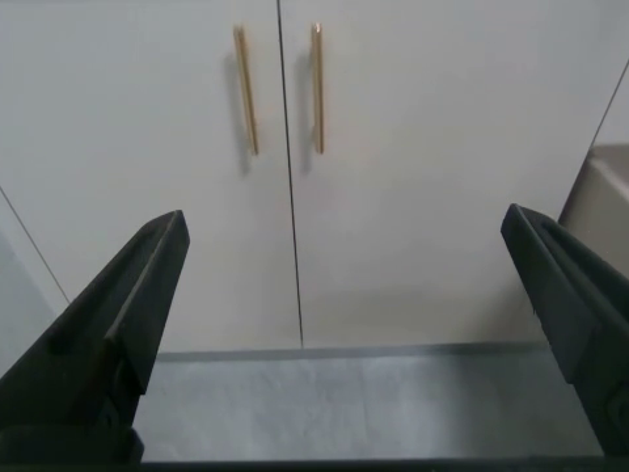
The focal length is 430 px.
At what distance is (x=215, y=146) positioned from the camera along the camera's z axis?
0.54 meters

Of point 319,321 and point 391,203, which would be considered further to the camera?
point 319,321

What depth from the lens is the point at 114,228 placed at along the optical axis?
24.45 inches

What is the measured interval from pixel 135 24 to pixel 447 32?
12.97 inches

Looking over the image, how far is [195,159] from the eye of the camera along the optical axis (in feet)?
1.81

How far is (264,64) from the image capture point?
0.47 meters

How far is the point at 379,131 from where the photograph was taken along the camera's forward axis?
0.53 meters

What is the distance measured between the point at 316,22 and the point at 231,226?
0.30m

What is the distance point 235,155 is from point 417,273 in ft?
1.15

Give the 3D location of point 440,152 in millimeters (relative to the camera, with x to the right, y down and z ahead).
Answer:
(163, -108, 556)

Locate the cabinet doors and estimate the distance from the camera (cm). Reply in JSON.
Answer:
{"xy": [423, 171], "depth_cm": 57.4}

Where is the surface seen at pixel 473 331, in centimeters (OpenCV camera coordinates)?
(30.2, 18.1, 81.2)

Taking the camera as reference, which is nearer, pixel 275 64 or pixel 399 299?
pixel 275 64

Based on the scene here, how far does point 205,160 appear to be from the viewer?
553 mm

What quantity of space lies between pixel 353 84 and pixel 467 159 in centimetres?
18.7

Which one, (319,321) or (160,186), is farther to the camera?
(319,321)

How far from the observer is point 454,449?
78.2cm

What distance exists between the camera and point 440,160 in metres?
0.56
